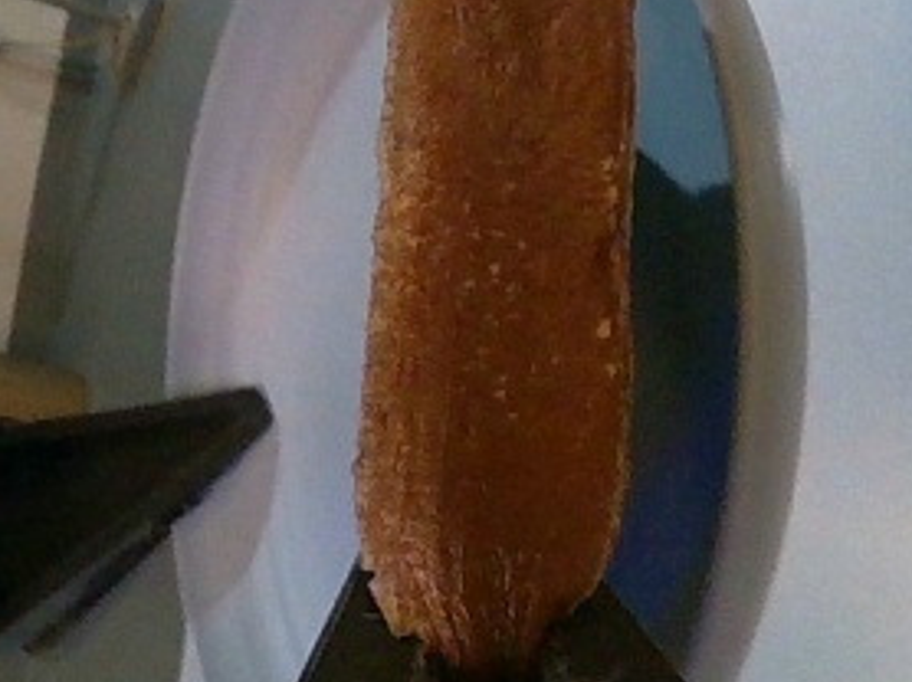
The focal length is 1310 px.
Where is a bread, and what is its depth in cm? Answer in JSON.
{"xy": [497, 388], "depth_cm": 8.6}
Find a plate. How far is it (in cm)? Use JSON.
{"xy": [277, 211], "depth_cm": 29.4}
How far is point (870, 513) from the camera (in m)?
0.452
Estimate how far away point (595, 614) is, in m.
0.086
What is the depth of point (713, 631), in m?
0.146
